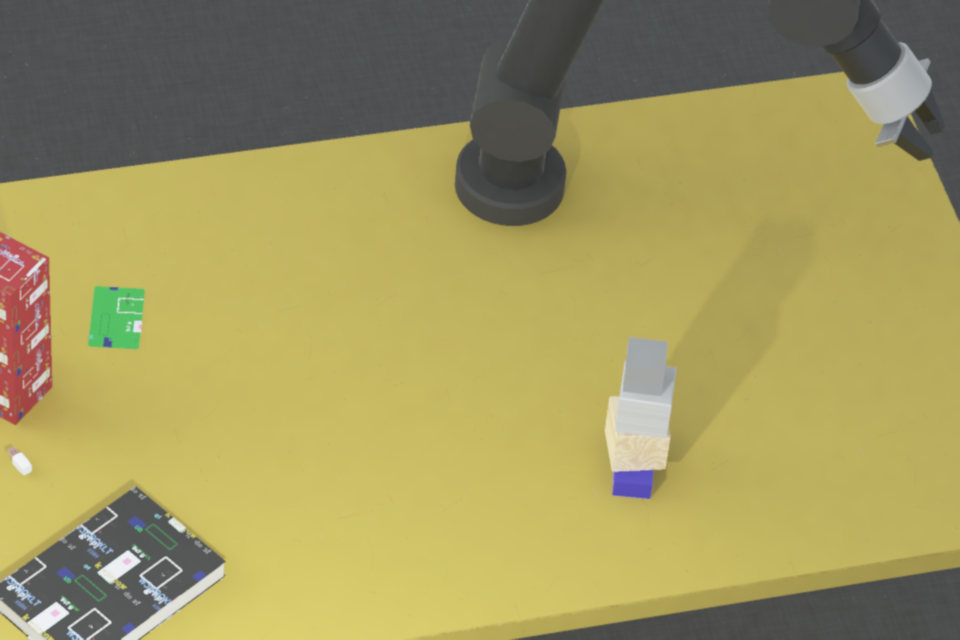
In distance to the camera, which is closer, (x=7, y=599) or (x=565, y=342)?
(x=7, y=599)

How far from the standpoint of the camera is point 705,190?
4316 mm

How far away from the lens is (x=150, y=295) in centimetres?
415.8

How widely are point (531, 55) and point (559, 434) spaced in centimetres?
40.0

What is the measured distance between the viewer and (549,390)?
4.105 meters

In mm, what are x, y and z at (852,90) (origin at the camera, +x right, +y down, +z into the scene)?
(392, -241, 4105)

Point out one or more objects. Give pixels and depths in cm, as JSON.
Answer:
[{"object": "card", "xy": [116, 317], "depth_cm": 413.3}, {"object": "plug", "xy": [20, 461], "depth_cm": 397.7}]

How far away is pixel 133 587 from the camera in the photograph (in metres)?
3.865

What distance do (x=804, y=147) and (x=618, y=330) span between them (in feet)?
1.179

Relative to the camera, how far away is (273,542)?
3.945 metres

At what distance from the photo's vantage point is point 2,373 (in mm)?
3975

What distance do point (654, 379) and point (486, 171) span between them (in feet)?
1.416

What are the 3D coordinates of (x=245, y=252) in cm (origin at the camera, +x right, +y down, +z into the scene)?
(-25.3, -7.3, 420.9)

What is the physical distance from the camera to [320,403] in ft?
13.361

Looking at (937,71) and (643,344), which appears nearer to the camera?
(643,344)

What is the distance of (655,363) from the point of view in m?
3.913

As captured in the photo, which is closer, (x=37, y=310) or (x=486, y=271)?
(x=37, y=310)

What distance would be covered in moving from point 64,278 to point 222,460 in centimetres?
30.2
